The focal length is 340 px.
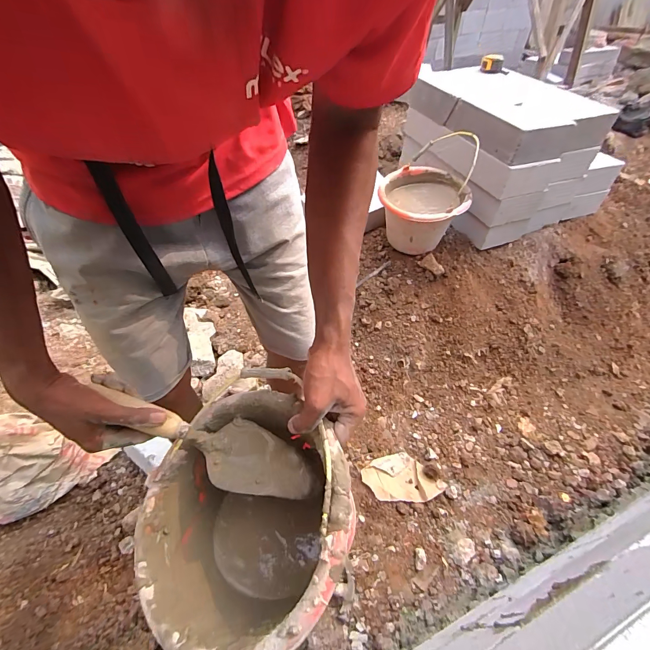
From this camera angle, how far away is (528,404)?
3.721ft

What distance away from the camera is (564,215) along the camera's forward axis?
135.6 cm

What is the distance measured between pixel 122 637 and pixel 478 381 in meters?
1.153

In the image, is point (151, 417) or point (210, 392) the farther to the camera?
point (210, 392)

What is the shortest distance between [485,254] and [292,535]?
115.2 cm

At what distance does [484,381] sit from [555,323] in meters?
0.367

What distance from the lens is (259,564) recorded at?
0.477m

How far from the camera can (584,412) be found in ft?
3.675

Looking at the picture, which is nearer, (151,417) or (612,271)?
(151,417)

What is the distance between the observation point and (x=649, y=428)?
1.090 metres

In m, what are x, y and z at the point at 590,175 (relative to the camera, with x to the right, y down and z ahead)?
(0.945, -0.531, 1.265)

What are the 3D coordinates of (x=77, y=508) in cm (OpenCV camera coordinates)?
(-64.7, 48.1, 86.7)

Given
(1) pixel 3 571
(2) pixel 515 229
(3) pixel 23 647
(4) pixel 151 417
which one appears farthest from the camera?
(2) pixel 515 229

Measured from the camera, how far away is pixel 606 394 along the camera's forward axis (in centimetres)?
116.3

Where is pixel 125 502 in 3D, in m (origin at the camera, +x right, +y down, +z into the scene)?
(-0.547, 0.485, 0.910)

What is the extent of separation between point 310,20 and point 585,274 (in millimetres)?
1460

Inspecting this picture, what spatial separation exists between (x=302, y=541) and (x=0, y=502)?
0.785 m

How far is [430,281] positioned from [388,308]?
173mm

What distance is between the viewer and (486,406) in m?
1.122

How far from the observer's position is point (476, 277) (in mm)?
1238

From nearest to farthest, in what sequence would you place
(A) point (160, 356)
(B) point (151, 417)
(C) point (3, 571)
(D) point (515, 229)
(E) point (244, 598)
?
(B) point (151, 417), (E) point (244, 598), (A) point (160, 356), (C) point (3, 571), (D) point (515, 229)

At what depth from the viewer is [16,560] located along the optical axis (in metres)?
0.759

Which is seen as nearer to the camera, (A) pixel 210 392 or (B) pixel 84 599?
(B) pixel 84 599
